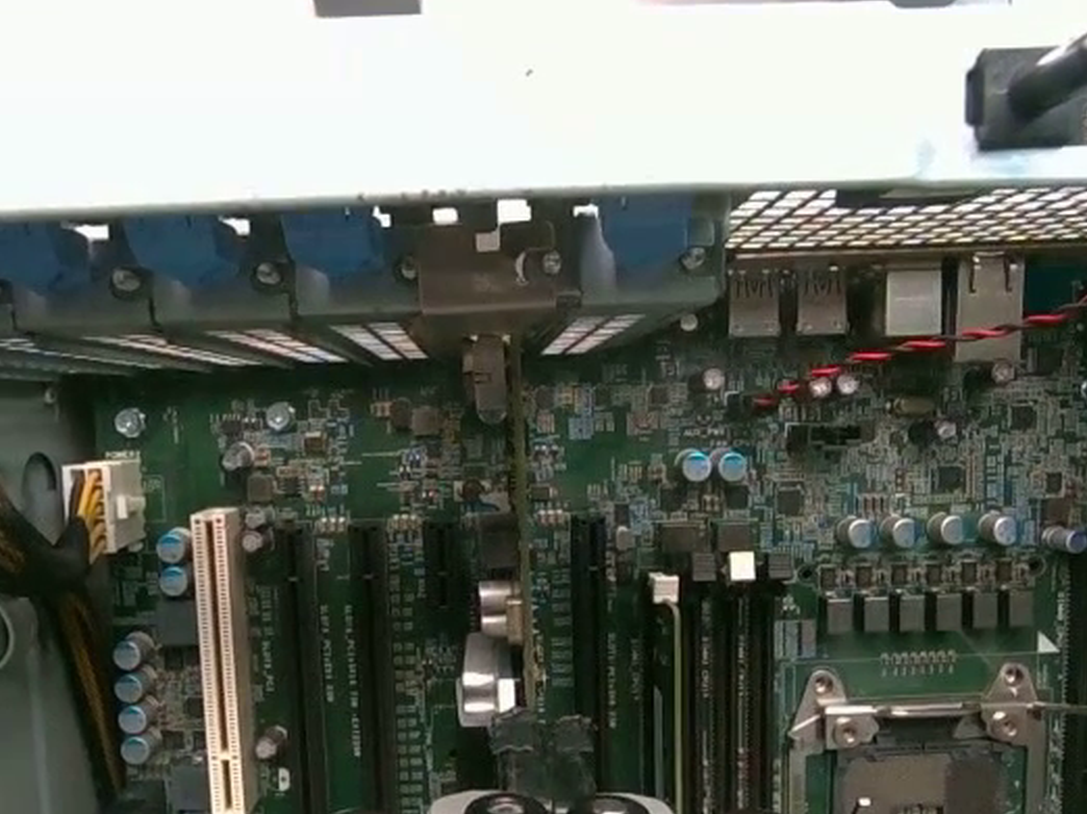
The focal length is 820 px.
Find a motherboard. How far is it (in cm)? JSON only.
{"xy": [617, 569], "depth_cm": 23.2}
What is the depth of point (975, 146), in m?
0.08
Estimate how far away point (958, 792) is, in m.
0.24
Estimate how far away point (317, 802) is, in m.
0.24
